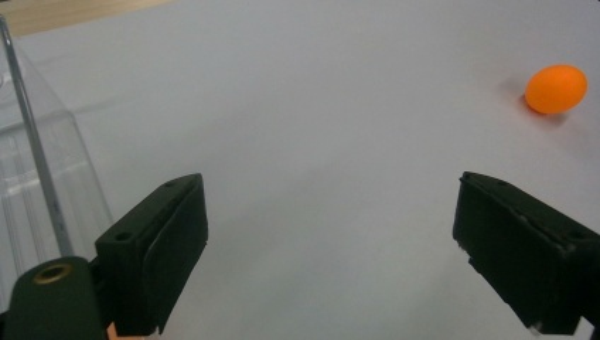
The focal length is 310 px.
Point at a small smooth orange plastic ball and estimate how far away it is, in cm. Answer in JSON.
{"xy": [556, 87], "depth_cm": 24.4}
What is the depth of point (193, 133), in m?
0.22
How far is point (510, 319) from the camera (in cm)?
17.7
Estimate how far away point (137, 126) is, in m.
0.22
